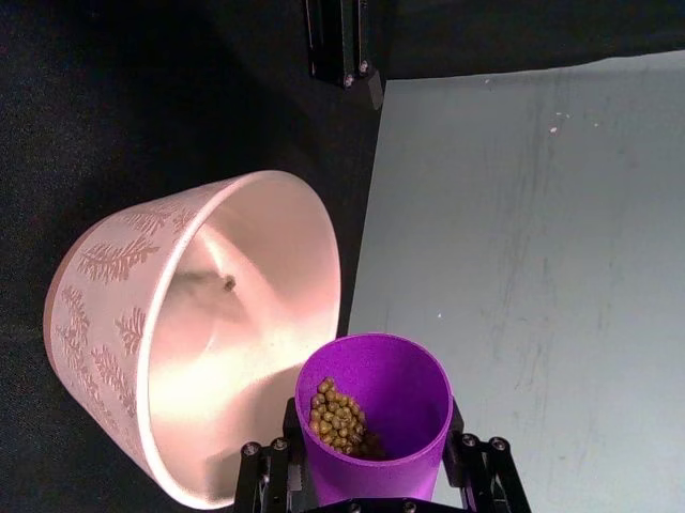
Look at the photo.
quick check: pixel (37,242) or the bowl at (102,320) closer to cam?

bowl at (102,320)

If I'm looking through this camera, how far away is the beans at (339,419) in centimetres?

16.0

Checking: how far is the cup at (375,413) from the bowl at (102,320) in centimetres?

10.3

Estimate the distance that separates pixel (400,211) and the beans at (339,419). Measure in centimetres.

61.6

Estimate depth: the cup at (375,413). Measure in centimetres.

16.5

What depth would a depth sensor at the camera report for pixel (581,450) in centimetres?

60.6

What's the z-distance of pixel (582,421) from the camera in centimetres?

60.9

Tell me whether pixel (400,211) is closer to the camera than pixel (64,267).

no

